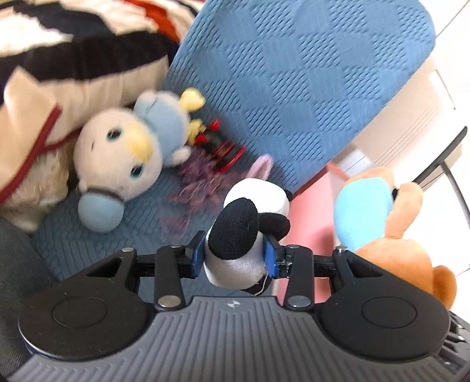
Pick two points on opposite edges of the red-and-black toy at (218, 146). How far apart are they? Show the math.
Actual span ≈ 8.5 cm
Edge pixels: (203, 131), (235, 162)
Apparent span = sqrt((235 - 203)^2 + (162 - 131)^2) = 45 px
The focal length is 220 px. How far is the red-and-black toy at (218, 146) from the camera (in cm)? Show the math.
Depth = focal length * actual span / apparent span = 220 * 8.5 / 45 = 41.6 cm
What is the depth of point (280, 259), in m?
0.102
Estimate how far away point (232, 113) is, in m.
0.400
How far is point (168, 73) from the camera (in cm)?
35.5
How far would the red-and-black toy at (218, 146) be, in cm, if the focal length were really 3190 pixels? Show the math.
Depth = focal length * actual span / apparent span = 3190 * 8.5 / 45 = 602.6 cm
